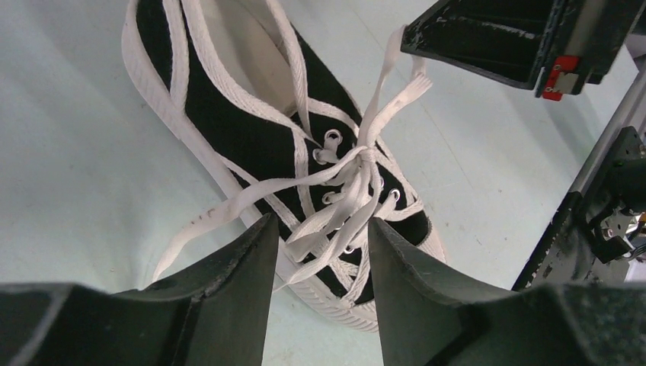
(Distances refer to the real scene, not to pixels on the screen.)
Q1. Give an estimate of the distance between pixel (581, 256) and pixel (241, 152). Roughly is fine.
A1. 15 inches

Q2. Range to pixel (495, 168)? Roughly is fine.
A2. 12 inches

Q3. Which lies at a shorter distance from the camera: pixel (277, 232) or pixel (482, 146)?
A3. Pixel (277, 232)

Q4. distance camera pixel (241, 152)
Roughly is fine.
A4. 6 inches

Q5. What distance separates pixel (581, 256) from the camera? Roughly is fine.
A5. 14 inches

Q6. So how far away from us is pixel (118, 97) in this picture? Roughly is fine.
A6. 7 inches

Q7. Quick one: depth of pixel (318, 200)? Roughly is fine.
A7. 6 inches

